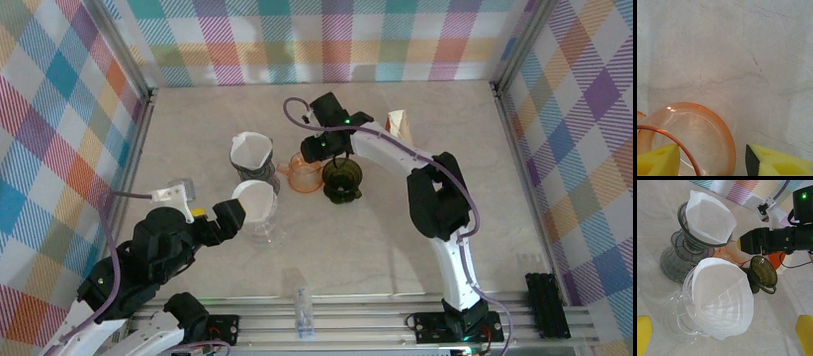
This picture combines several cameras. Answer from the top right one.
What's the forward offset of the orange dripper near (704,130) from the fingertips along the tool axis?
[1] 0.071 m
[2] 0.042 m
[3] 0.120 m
[1]
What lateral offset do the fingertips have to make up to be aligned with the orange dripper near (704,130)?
0.008 m left
